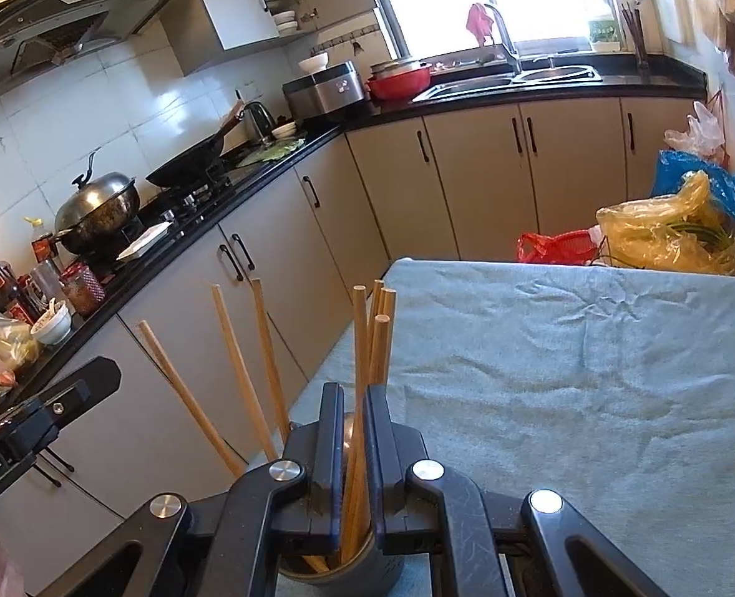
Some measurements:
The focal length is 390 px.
### How far is the point at x=169, y=416 from me, looking through this camera?
The camera is 0.891 m from the point at x=169, y=416.

### How far is the point at x=90, y=159 from me, looking through this camera?
Somewhere near 0.857 m.

### Estimate the distance between the camera and the point at x=481, y=198.
The camera is 1.422 m from the point at x=481, y=198.

### Which one's further back, the point at x=564, y=389 or the point at x=557, y=192?
The farther one is the point at x=557, y=192.

### What's the distance to the point at x=99, y=478 from the camera position?
Approximately 0.698 m.

### For this image, determine the depth of the point at x=400, y=251.
Looks like 1.794 m.

### distance from the point at x=557, y=192 to the point at x=169, y=416?
It's about 1.461 m.

